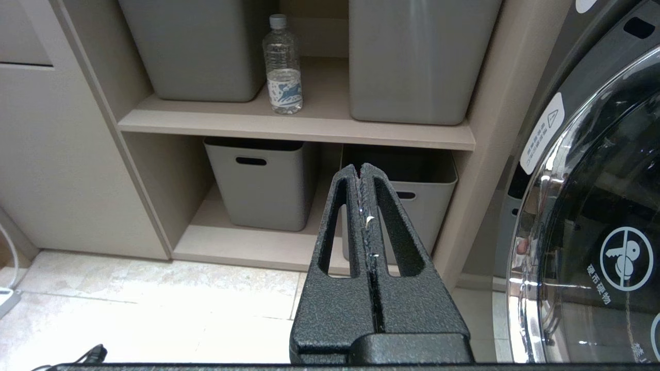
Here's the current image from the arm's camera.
Please tell me the depth of point (210, 321) as seen from the camera. Answer in centimetres. Leave out the unit.
Answer:
80.9
Which is the far one, point (331, 86) or point (541, 57)?
Answer:
point (331, 86)
How far does point (477, 214) lie from the point of view of this shot? Answer in centimetres. Leave out the unit.
Answer:
66.5
Distance from point (210, 321) to point (331, 86)? Answer in centimetres. Leave out the unit.
Answer:
65.7
Could you tell me how far apart point (204, 212) and point (522, 84) really are? Answer in centimetres. Leave out the unit.
Answer:
90.9
Checking: how far is point (89, 182) from point (477, 214)? Answer in centimetres. Leave out the unit.
Answer:
86.4
